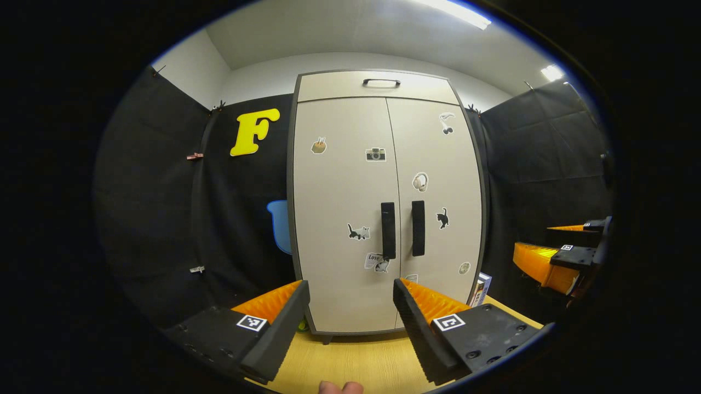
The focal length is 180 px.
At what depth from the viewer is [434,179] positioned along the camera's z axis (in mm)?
406

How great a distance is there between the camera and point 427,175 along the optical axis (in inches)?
16.02

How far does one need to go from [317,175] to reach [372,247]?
23.4cm

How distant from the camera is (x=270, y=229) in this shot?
0.79 m

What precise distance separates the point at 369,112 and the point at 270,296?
48.7cm

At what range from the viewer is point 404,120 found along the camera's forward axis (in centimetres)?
41.7

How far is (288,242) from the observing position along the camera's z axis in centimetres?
79.3

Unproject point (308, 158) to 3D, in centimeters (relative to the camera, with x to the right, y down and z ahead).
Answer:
(-10.3, -11.6, 41.4)

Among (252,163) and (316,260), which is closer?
(316,260)

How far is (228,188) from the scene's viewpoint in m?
0.78

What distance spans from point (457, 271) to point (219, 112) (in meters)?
1.52

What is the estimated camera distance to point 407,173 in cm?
40.9

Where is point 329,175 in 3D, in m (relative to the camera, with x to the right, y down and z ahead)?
(-0.047, -0.066, 0.412)

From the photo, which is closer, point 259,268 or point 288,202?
point 288,202

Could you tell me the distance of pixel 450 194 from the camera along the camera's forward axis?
1.319 ft

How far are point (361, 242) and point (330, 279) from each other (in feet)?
0.46
